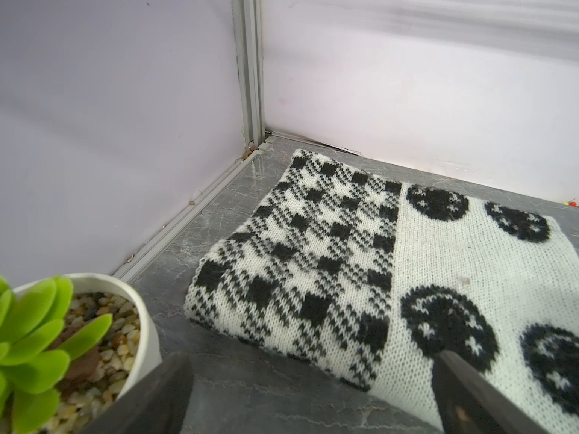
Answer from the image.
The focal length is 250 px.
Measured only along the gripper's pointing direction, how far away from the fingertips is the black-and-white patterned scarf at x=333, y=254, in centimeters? 11.2 centimeters.
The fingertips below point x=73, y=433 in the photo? No.
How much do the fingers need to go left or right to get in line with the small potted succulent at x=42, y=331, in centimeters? Left 10.2 centimeters.
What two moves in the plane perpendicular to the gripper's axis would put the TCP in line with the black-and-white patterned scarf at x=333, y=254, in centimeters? Right 2.3 centimeters / down 2.9 centimeters.
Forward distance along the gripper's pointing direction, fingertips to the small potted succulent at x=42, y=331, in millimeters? 7 millimeters.
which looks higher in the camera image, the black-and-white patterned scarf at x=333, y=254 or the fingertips The black-and-white patterned scarf at x=333, y=254.
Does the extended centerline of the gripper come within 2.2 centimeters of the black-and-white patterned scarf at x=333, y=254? No.
